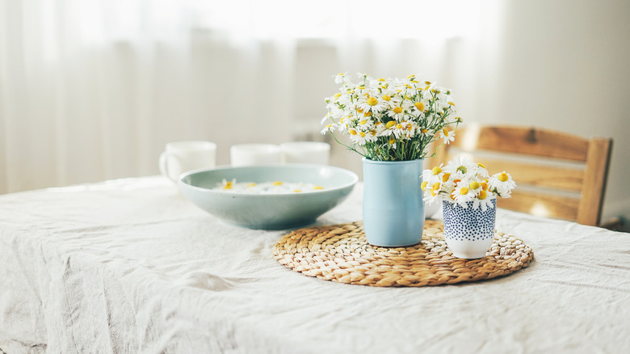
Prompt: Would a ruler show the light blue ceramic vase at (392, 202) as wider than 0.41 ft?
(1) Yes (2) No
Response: 2

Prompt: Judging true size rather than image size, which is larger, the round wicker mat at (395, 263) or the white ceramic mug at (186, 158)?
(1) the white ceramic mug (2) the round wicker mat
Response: 2

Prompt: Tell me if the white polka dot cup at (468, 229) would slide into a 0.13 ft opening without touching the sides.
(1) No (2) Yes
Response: 1

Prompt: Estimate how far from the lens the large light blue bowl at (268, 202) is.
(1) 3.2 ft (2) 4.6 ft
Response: 2

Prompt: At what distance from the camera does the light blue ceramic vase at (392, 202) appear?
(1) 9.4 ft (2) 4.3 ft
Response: 2

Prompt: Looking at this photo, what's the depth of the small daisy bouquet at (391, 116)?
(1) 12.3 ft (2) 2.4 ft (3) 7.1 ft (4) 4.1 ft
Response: 4

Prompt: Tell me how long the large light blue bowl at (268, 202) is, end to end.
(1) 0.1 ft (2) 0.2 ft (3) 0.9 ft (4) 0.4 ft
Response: 3

